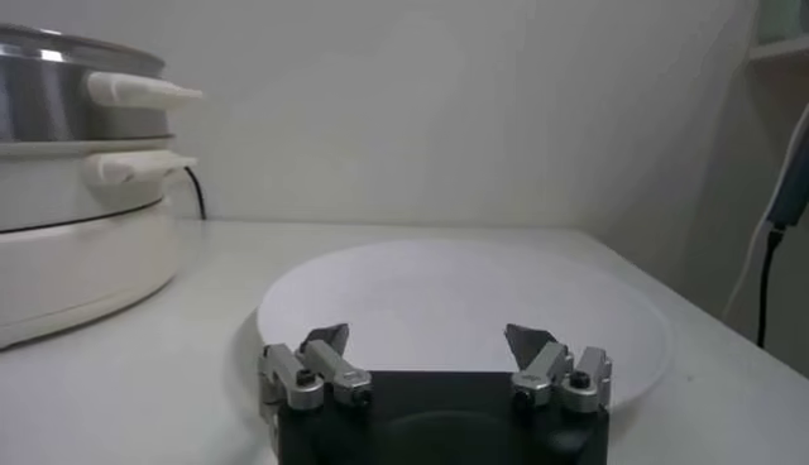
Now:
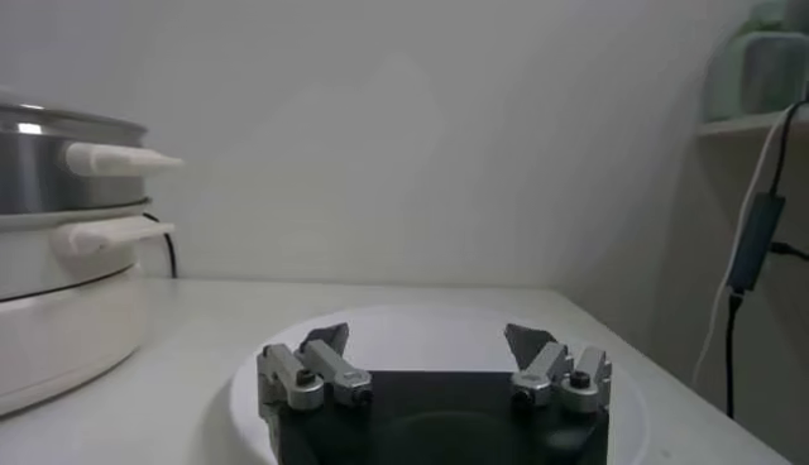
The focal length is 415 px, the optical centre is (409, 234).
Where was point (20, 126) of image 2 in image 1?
[42, 53]
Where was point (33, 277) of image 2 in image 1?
[68, 205]
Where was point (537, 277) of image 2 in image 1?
[563, 217]
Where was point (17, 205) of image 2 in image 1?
[44, 133]
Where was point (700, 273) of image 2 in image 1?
[738, 212]
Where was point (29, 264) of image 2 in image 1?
[63, 193]
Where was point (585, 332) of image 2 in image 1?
[612, 269]
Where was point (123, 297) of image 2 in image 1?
[154, 229]
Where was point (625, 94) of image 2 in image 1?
[667, 16]
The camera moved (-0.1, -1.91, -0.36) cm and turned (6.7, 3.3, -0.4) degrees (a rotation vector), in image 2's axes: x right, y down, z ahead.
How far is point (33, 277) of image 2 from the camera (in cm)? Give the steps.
In image 1: (68, 205)
Lens distortion: small
With the camera's turn undone = (68, 205) rotated by (-6.7, -3.3, 0.4) degrees = (27, 251)
Parallax in y = 251 - 277 = -26 px
Pixels from centre = 251 - 234 = 17 px
Depth = (focal length × move down - pixels from centre × move ahead) / parallax = (415 × (-1.91) - 17 × (-0.36)) / (-26) = (-792.65 - (-6.12)) / (-26) = -786.53 / (-26) = 30.3 cm
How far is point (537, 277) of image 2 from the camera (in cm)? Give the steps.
In image 1: (563, 217)
Lens distortion: small
With the camera's turn undone = (563, 217) rotated by (-6.7, -3.3, 0.4) degrees = (537, 266)
Parallax in y = 266 - 277 = -11 px
Pixels from centre = 266 - 234 = 32 px
Depth = (focal length × move down - pixels from centre × move ahead) / parallax = (415 × (-1.91) - 32 × (-0.36)) / (-11) = (-792.65 - (-11.52)) / (-11) = -781.13 / (-11) = 71.0 cm
